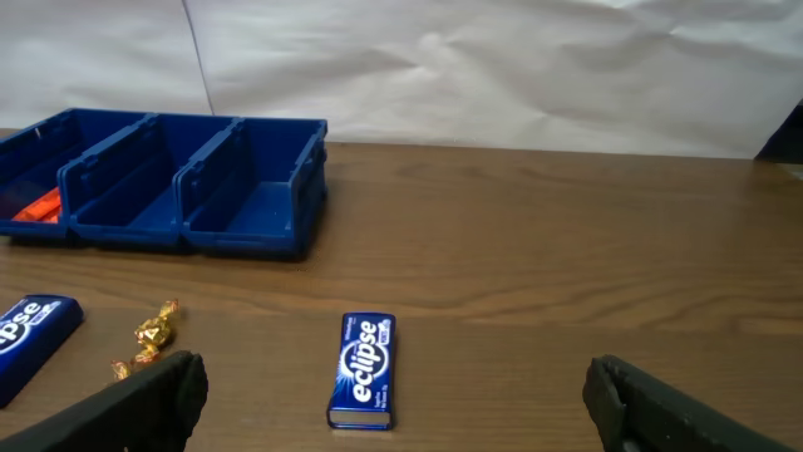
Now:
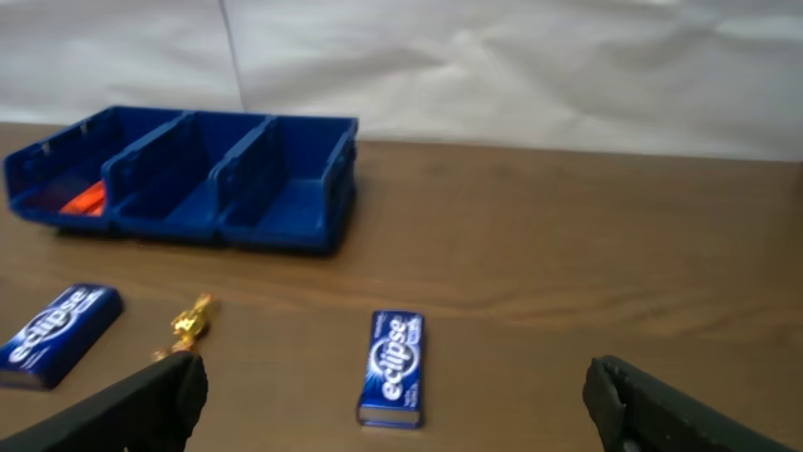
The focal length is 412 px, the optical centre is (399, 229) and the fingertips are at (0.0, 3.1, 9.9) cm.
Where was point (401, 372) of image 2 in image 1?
[372, 374]
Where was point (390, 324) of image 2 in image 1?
[361, 326]
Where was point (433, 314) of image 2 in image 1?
[404, 314]
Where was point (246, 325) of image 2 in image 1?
[213, 332]
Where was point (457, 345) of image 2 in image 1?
[428, 345]
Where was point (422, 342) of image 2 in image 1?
[392, 343]
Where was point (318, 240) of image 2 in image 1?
[287, 244]
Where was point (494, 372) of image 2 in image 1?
[465, 370]
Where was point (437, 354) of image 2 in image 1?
[408, 355]
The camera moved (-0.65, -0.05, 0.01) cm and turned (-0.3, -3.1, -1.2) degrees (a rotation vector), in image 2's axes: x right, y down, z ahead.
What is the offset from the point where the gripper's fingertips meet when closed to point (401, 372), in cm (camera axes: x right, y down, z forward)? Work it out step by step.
In image 1: (372, 374)
Lens distortion: small
Without the rotation = (372, 374) rotated by (0.3, 3.1, 1.2) degrees = (391, 371)
Parallax in x = 391 - 401 = -10 px
Pixels from centre = 391 - 399 = -8 px
Depth = (focal length × move right - pixels from centre × move ahead) / parallax = (412 × (-0.65) - (-8) × 0.01) / (-10) = (-267.8 - (-0.08)) / (-10) = -267.72 / (-10) = 26.8 cm
Right of the camera = (x - centre x) × depth / focal length = (401 - 399) × 26.8 / 412 = 0.1 cm
Down from the camera = (y - centre y) × depth / focal length = (372 - 229) × 26.8 / 412 = 9.3 cm
Offset = (right, down, depth) - fingertips = (0.1, 9.3, 26.8) - (0.0, 3.1, 9.9) = (0.1, 6.2, 16.9) cm
Between the fingers? no
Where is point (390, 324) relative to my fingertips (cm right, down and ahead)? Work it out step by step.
In image 1: (361, 326)
Lens distortion: small
Without the rotation = (361, 326) rotated by (0.3, 3.1, 1.2) degrees = (381, 323)
Parallax in x = 381 - 390 = -9 px, too small to triangulate
Depth ≈ 29.0 cm
Right of the camera = (x - centre x) × depth / focal length = (390 - 399) × 29.0 / 412 = -0.6 cm
Down from the camera = (y - centre y) × depth / focal length = (324 - 229) × 29.0 / 412 = 6.7 cm
Offset = (right, down, depth) - fingertips = (-0.6, 6.7, 29.0) - (0.0, 3.1, 9.9) = (-0.6, 3.6, 19.1) cm
Between the fingers? no
